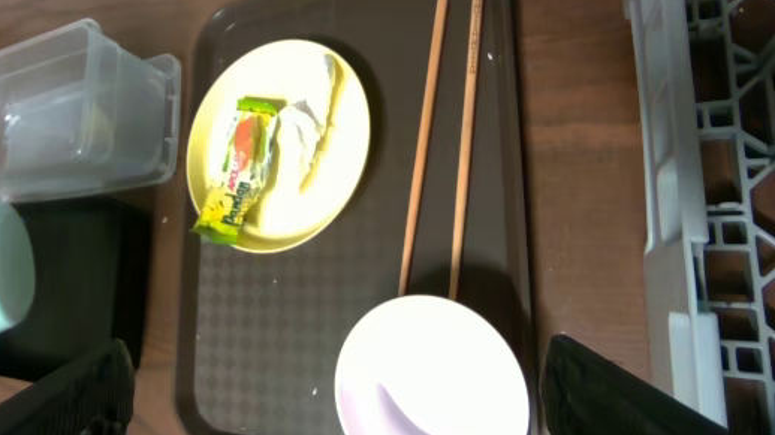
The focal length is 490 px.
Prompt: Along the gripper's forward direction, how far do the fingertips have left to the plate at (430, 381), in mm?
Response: Looks like 180 millimetres.

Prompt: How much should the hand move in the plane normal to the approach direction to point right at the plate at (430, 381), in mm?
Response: It's 69 millimetres to the right and 179 millimetres down in the gripper's frame.

